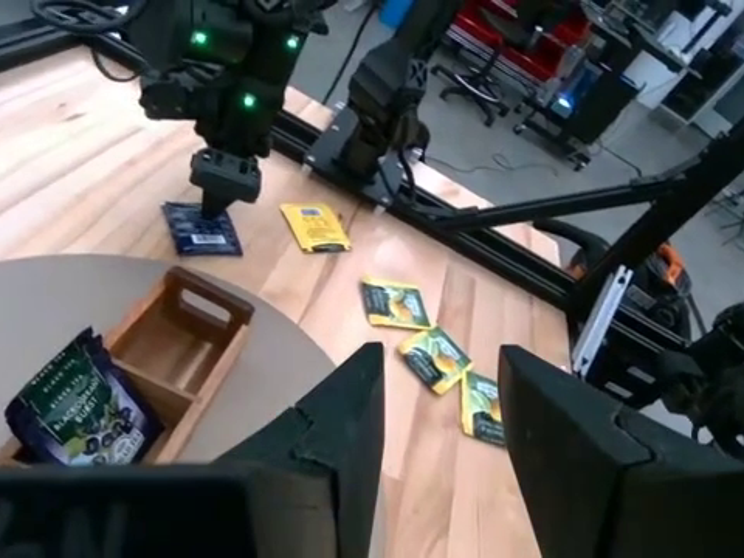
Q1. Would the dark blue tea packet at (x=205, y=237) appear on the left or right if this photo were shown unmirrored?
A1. Left

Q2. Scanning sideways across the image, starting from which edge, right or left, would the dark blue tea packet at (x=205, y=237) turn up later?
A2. Right

